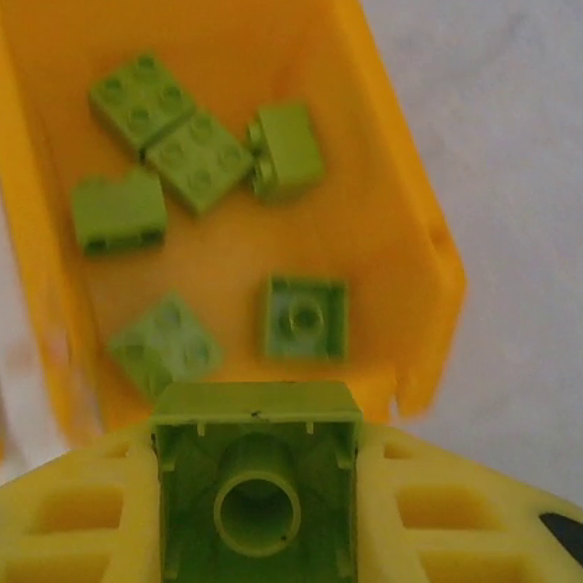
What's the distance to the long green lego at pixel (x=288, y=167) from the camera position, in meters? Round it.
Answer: Looks like 0.21 meters.
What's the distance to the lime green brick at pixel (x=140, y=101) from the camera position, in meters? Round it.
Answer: Looks like 0.21 meters.
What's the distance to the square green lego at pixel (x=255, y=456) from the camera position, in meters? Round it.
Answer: Looks like 0.08 meters.
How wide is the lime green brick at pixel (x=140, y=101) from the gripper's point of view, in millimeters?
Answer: About 32 millimeters.
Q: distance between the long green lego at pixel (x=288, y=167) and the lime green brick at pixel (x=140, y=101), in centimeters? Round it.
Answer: That's roughly 6 centimeters.
